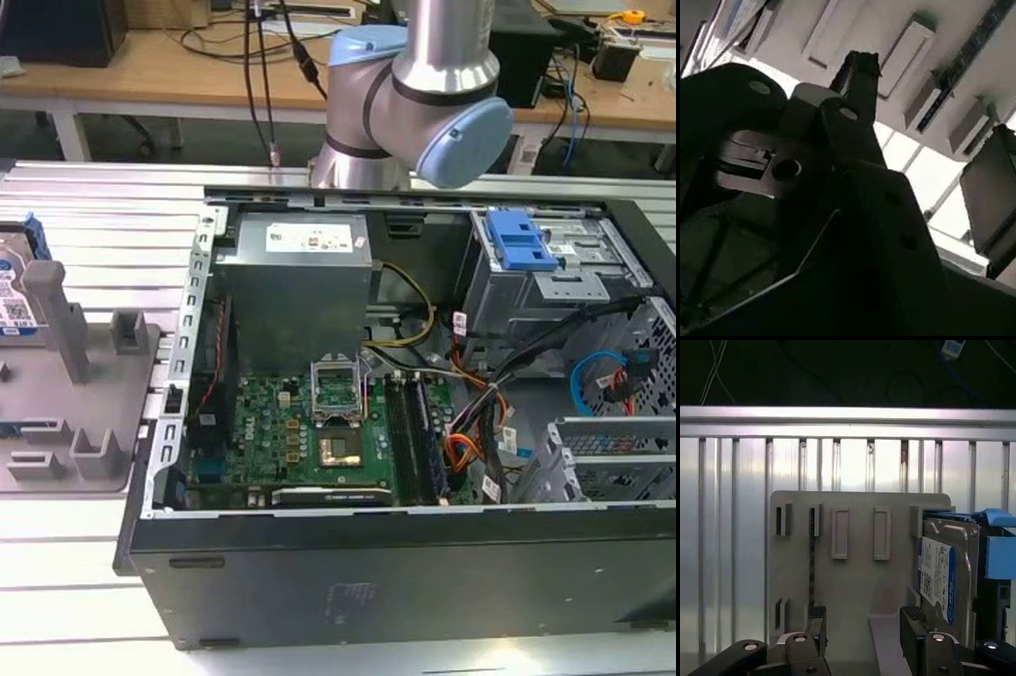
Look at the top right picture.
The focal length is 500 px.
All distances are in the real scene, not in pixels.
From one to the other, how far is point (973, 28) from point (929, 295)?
25.7 centimetres

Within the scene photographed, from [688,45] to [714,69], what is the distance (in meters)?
0.06

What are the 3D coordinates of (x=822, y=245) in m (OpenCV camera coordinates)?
(-0.004, 0.014, 0.092)

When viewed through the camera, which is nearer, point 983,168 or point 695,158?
point 695,158

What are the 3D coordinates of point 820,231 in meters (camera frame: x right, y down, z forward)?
(-0.005, 0.012, 0.095)

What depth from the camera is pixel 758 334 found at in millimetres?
67

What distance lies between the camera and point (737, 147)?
0.10m

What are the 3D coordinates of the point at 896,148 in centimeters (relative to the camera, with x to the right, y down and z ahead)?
(3.5, -1.4, 35.8)

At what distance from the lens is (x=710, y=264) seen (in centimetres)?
131.6

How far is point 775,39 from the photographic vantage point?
0.31 metres

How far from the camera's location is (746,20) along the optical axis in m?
0.24

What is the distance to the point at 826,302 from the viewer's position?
0.247ft

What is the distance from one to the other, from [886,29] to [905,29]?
0.01m

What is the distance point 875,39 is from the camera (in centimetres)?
30.5

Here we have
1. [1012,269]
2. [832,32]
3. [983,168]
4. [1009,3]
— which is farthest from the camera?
[832,32]

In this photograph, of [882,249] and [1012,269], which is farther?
[1012,269]

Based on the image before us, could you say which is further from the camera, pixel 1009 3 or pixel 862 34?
pixel 862 34

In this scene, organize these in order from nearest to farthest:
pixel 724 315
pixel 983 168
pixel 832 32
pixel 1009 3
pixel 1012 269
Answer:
pixel 724 315
pixel 1012 269
pixel 983 168
pixel 1009 3
pixel 832 32

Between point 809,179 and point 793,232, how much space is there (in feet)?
0.04

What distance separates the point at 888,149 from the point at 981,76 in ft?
0.28

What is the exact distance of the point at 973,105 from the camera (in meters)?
0.32

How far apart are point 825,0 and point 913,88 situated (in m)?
0.08

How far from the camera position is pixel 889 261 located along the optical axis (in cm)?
7.4
